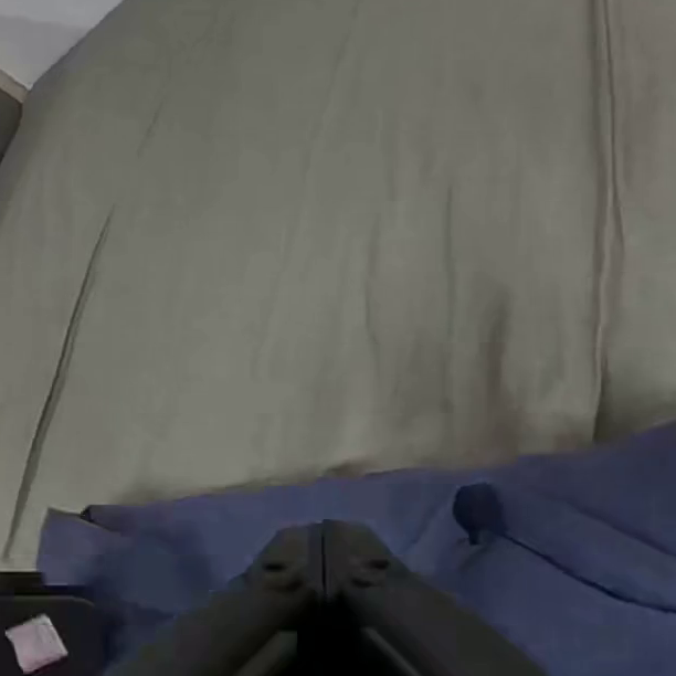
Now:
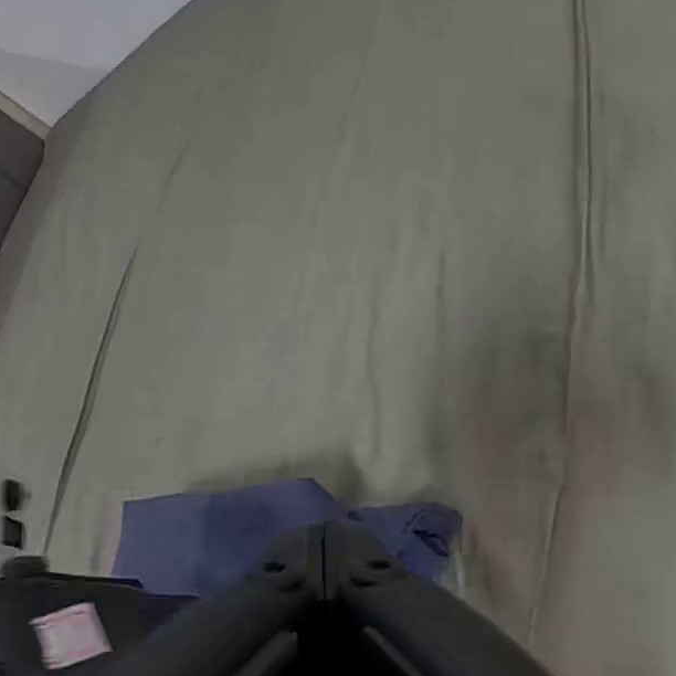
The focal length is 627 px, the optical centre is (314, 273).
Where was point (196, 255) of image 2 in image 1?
[177, 209]
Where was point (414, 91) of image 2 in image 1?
[413, 30]
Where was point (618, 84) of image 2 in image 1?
[637, 18]
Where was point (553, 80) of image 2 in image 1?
[566, 14]
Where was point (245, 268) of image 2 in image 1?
[231, 220]
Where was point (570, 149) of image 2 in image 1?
[588, 84]
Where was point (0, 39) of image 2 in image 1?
out of view
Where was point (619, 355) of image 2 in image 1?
[653, 303]
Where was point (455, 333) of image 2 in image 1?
[466, 281]
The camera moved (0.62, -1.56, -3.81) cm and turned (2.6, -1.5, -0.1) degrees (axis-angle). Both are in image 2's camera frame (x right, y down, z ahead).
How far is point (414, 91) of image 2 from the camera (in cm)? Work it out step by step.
Match in image 1: (413, 30)
Lens distortion: too large to triangulate
Estimated depth ~ 50.0 cm
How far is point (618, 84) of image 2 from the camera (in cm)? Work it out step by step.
Match in image 1: (637, 18)
Lens distortion: too large to triangulate
Estimated depth ~ 36.4 cm
